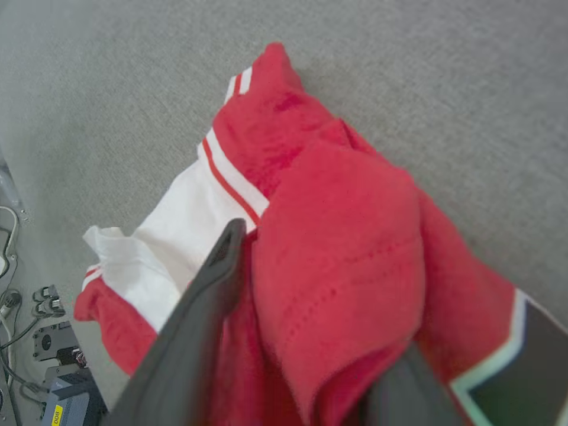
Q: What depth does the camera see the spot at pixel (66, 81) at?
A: ~22.7 centimeters
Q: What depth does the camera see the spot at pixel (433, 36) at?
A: ~12.9 centimeters
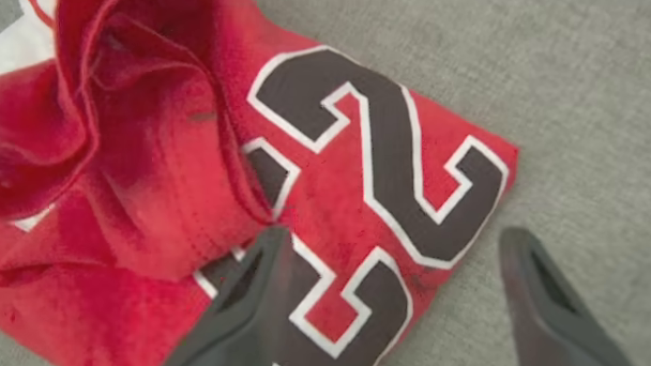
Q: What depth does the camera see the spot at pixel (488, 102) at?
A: ~17.9 centimeters
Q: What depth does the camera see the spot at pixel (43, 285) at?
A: ~17.6 centimeters
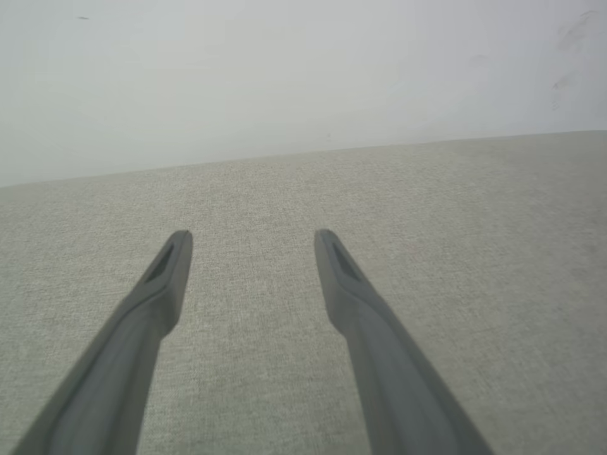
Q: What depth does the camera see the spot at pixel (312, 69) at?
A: ~51.2 centimeters
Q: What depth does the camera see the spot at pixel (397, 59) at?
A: ~53.9 centimeters
